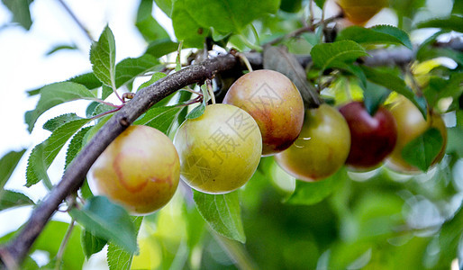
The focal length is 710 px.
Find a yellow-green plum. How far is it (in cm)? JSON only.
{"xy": [137, 170], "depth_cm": 26.4}
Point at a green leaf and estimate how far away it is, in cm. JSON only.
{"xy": [376, 35], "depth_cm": 34.2}
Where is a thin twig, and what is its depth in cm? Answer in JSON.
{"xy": [303, 31], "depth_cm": 38.1}
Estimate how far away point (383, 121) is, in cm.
37.4
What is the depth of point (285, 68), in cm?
32.5
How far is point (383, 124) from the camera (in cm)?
37.3
